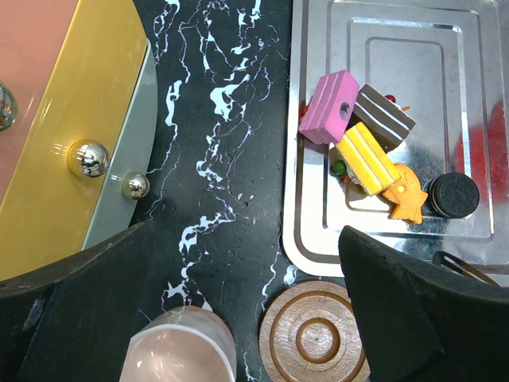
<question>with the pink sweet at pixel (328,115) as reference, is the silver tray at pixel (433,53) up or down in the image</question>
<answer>Up.</answer>
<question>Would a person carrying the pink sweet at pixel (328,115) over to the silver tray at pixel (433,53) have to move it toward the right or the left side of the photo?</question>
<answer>Right.</answer>
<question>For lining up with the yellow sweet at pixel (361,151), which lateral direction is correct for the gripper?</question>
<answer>Right.</answer>
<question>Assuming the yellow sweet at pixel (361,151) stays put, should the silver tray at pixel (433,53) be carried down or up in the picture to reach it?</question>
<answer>Down.</answer>
